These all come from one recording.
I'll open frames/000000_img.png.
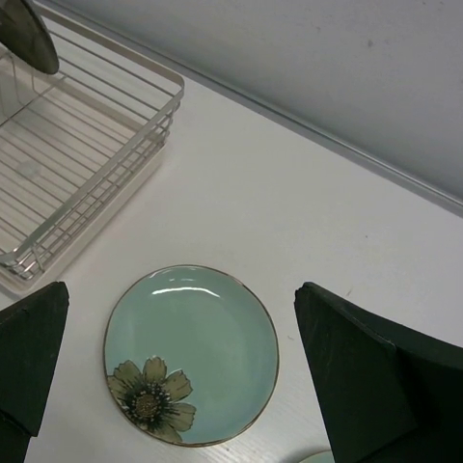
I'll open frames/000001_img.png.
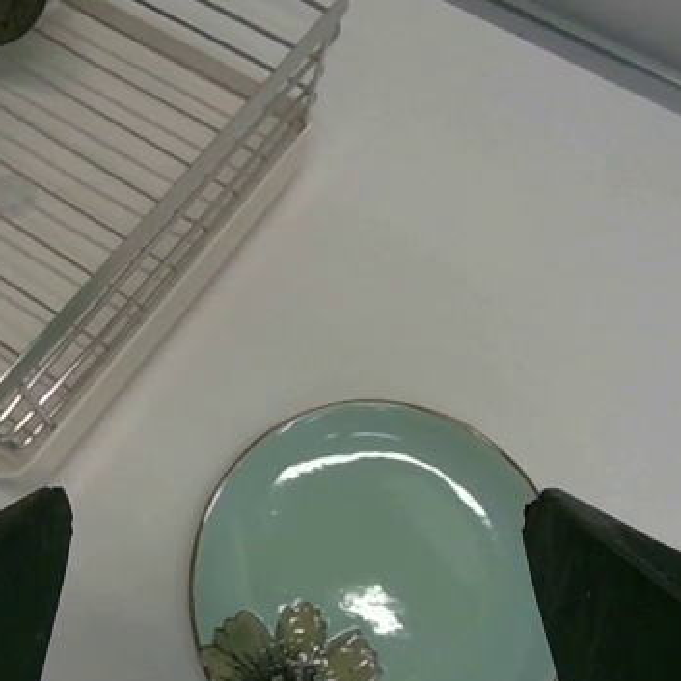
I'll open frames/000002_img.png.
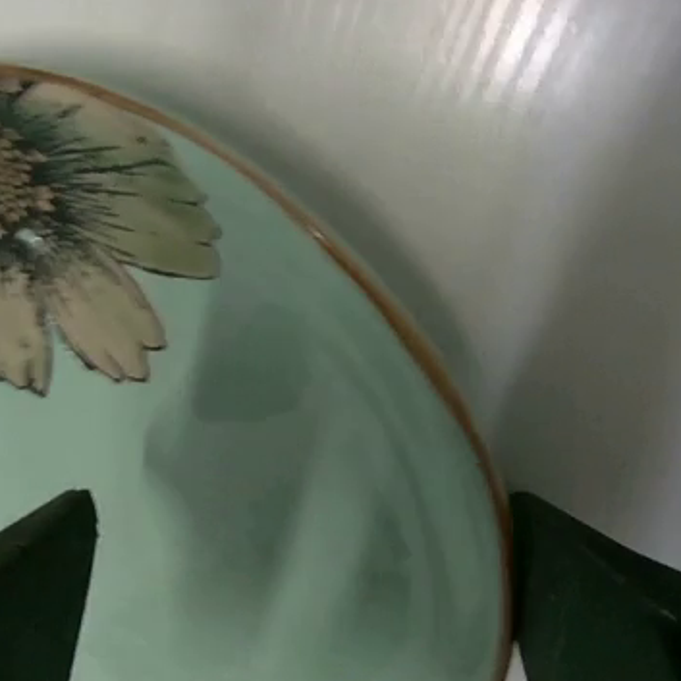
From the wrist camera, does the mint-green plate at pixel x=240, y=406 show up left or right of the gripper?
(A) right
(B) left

B

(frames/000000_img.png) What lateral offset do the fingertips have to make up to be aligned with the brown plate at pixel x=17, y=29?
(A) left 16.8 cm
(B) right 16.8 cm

A

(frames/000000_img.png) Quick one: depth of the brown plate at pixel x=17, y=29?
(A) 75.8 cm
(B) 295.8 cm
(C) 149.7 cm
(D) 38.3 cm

D

